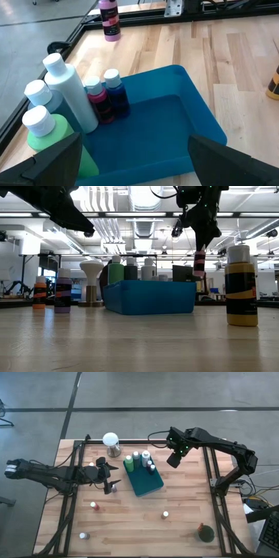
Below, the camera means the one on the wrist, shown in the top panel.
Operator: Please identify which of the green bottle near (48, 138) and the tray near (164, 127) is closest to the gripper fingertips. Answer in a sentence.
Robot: The jaws are nearer to one of the green bottle near (48, 138) and the tray near (164, 127), namely the green bottle.
